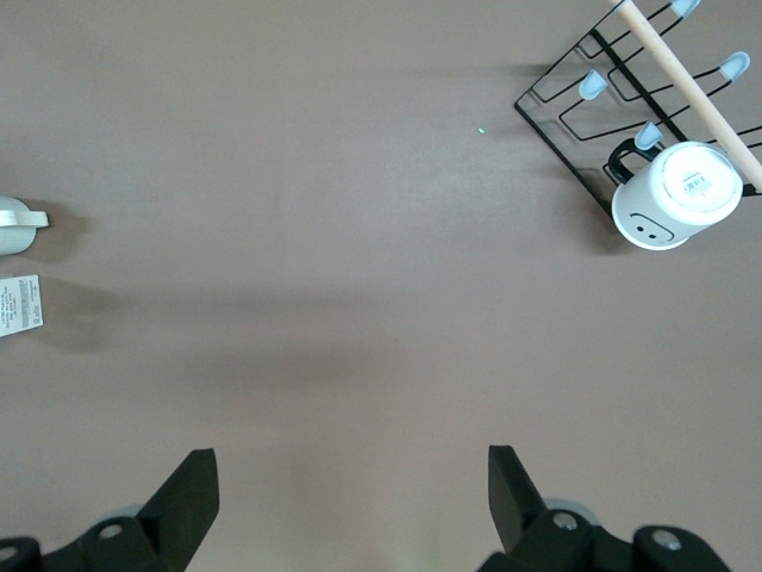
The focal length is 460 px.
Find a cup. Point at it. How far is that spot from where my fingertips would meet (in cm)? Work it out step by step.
Where the fingertips would meet: at (353, 455), depth ~ 16.4 cm
Cup: at (688, 190), depth ~ 43.9 cm
Forward = object depth - fingertip depth = 43.9 - 16.4 = 27.5 cm
Right of the fingertips ~ 30.4 cm
Down from the fingertips ~ -15.4 cm
Distance = sqrt(forward**2 + right**2 + down**2) = sqrt(27.5**2 + 30.4**2 + (-15.4)**2) = 43.8 cm
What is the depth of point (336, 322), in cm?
62.8
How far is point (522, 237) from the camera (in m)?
0.609
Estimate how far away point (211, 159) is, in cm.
60.0
